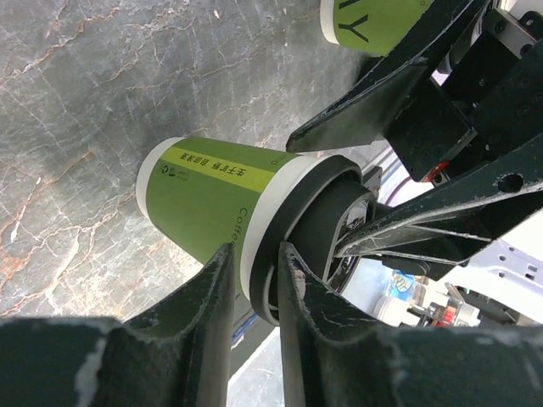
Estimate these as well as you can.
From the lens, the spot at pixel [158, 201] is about 7.9 inches away.
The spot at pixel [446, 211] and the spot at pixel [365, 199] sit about 1.4 inches from each other.
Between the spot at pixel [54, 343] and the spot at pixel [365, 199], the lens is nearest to the spot at pixel [54, 343].
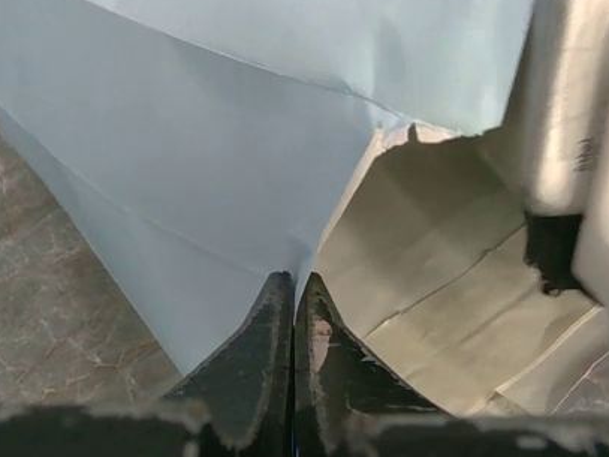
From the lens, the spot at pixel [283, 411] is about 3.3 inches away.
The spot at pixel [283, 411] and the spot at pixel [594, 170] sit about 2.4 inches from each other.
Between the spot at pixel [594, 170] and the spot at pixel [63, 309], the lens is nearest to the spot at pixel [594, 170].
